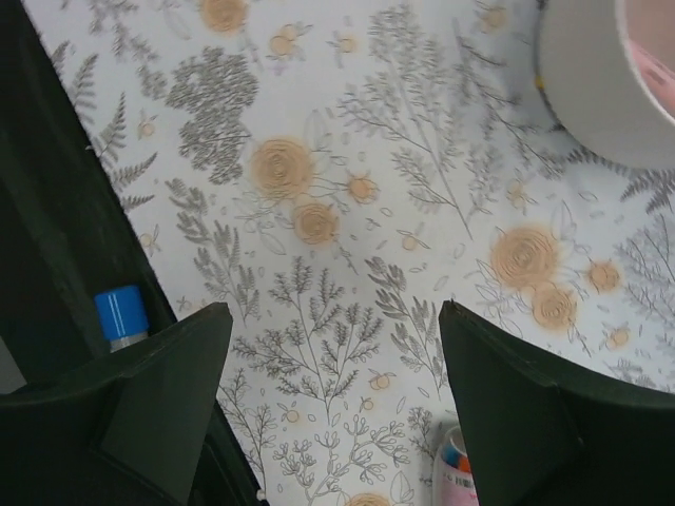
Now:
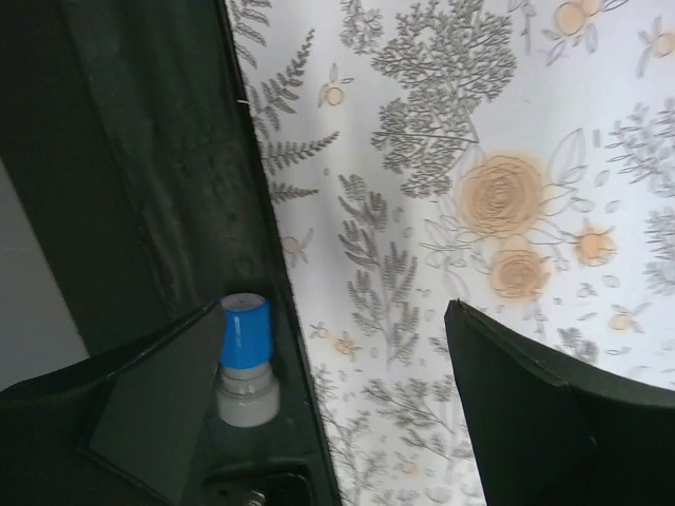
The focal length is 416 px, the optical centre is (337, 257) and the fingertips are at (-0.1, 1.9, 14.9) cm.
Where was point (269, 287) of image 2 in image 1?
[140, 277]
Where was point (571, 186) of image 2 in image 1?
[326, 149]
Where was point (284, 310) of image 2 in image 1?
[155, 293]
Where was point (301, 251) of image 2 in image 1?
[154, 243]
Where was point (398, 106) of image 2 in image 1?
[190, 126]
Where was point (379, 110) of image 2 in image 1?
[178, 131]
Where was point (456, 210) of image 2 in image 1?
[252, 186]
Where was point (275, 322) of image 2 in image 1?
[149, 302]
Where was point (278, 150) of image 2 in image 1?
[121, 174]
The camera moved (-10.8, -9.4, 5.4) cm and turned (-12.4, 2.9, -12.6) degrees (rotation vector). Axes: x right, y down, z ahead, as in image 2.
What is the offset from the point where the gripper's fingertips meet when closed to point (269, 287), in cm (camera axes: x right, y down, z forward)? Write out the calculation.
Match in image 1: (140, 277)
Lens distortion: small
Without the rotation = (140, 277) rotated by (12.4, -2.9, 12.6) degrees = (119, 138)
Shift in x = 119 - 269 = -150 px
Pixels from centre = 119 - 337 = -218 px
Depth = (focal length * move right - pixels from centre * move ahead) / shift = (416 * (-10.8) - (-218) * 5.4) / (-150) = (-4492.8 - (-1177.2)) / (-150) = -3315.6 / (-150) = 22.1 cm
Right of the camera = (x - centre x) * depth / focal length = (269 - 337) * 22.1 / 416 = -3.6 cm
Down from the camera = (y - centre y) * depth / focal length = (287 - 257) * 22.1 / 416 = 1.6 cm
From the fingertips = (right, down, depth) - fingertips = (-3.6, 1.6, 22.1) - (-0.1, 1.9, 14.9) = (-3.5, -0.3, 7.2) cm
If I closed now, would that point be between the fingertips? no
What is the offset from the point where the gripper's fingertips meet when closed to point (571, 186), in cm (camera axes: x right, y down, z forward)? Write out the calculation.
Match in image 1: (326, 149)
Lens distortion: small
Without the rotation = (326, 149) rotated by (12.4, -2.9, 12.6) degrees = (340, 44)
Shift in x = 340 - 571 = -231 px
Pixels from centre = 340 - 337 = 3 px
Depth = (focal length * move right - pixels from centre * move ahead) / shift = (416 * (-10.8) - 3 * 5.4) / (-231) = (-4492.8 - 16.2) / (-231) = -4509 / (-231) = 19.5 cm
Right of the camera = (x - centre x) * depth / focal length = (571 - 337) * 19.5 / 416 = 11.0 cm
Down from the camera = (y - centre y) * depth / focal length = (186 - 257) * 19.5 / 416 = -3.3 cm
From the fingertips = (right, down, depth) - fingertips = (11.0, -3.3, 19.5) - (-0.1, 1.9, 14.9) = (11.1, -5.2, 4.6) cm
If I closed now, would that point be between the fingertips? no
